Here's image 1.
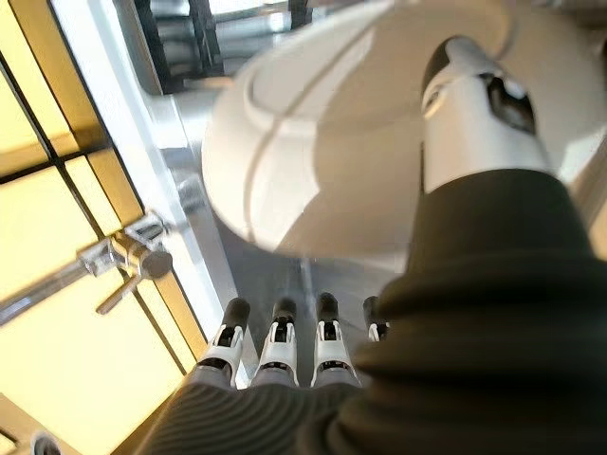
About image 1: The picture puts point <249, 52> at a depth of 305 millimetres.
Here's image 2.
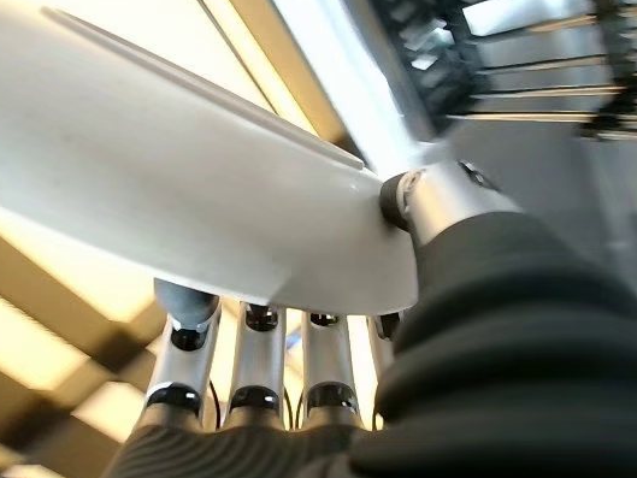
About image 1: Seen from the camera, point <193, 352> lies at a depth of 624 millimetres.
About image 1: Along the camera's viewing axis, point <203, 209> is 380 millimetres out.
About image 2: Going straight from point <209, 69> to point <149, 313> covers 321 millimetres.
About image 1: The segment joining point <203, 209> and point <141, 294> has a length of 234 millimetres.
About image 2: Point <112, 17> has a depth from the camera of 363 millimetres.
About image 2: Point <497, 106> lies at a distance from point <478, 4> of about 95 millimetres.
